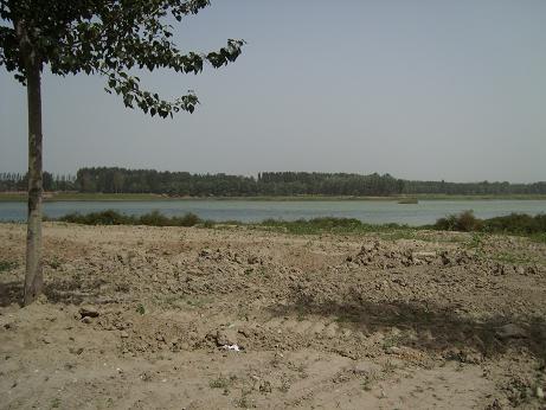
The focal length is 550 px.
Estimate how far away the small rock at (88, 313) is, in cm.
726.9
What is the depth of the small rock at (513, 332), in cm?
623.7
